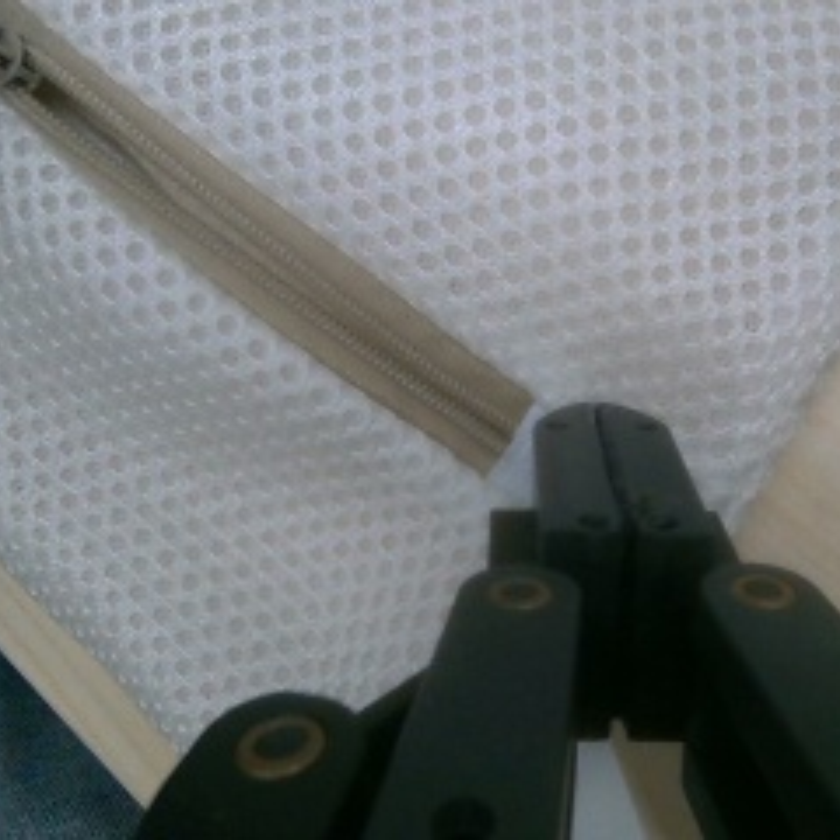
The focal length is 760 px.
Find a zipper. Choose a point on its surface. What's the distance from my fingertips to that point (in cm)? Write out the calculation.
Where the fingertips would meet: at (583, 478), depth ≈ 11.2 cm
Zipper: at (274, 278), depth ≈ 11.0 cm
Ahead = object depth - fingertip depth = 11.0 - 11.2 = -0.2 cm
Right of the fingertips ≈ -4.5 cm
Down from the fingertips ≈ -2.9 cm
Straight-line distance = √(ahead² + right² + down²) = √((-0.2)² + (-4.5)² + (-2.9)²) = 5.4 cm
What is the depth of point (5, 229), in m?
0.111
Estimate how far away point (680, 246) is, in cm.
10.4
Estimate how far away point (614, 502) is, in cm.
7.1
